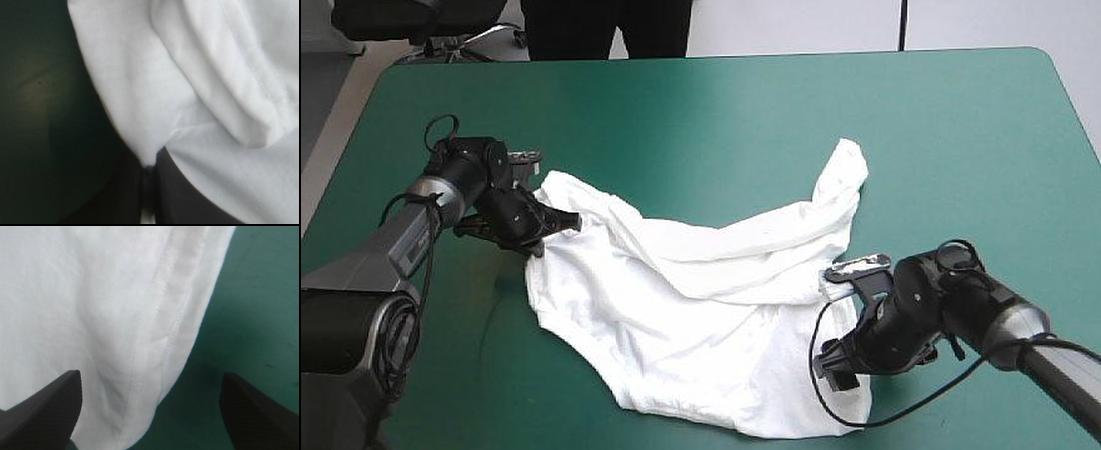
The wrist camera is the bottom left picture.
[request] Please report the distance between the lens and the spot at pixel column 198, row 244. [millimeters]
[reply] About 110 millimeters
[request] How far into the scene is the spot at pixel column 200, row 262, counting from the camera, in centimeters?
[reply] About 11.3 centimeters
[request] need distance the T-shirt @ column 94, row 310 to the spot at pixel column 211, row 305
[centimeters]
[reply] About 6.4 centimeters
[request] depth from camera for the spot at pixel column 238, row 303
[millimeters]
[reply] About 119 millimeters
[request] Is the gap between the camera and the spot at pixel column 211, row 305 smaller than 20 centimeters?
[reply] Yes
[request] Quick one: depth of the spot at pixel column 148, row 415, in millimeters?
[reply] About 142 millimeters
